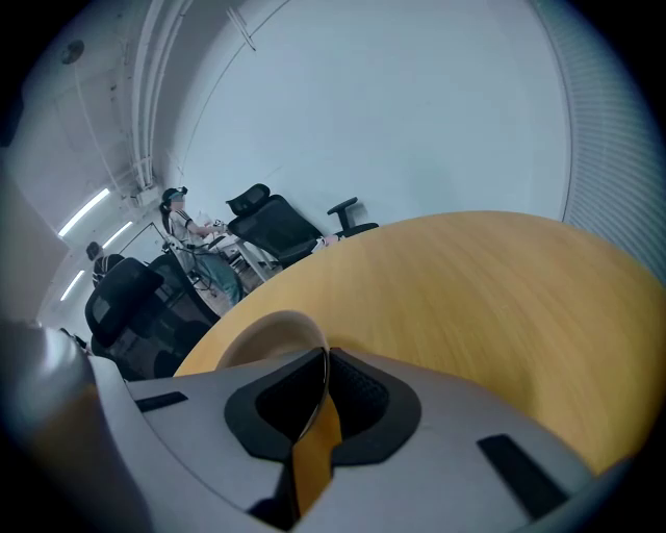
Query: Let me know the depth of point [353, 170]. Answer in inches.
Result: around 34.7 inches
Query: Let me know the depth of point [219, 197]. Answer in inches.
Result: around 68.3 inches
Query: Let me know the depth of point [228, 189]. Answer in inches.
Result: around 61.4 inches
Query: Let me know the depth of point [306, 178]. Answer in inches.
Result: around 42.0 inches
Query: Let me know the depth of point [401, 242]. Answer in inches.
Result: around 10.9 inches
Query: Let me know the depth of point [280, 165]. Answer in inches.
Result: around 42.4 inches
